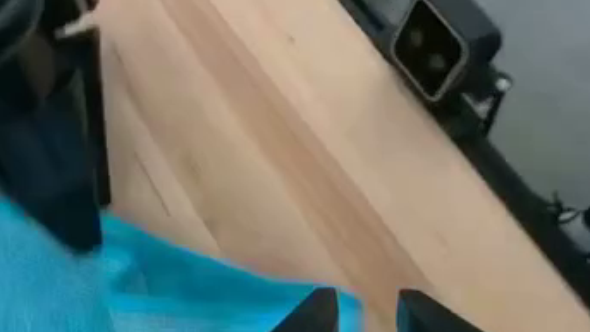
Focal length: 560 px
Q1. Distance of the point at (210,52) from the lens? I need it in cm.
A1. 31 cm

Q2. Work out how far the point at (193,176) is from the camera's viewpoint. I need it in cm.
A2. 27 cm

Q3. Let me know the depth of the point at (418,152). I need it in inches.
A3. 12 in

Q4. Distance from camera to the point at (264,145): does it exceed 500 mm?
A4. no

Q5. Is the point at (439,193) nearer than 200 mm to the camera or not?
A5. no

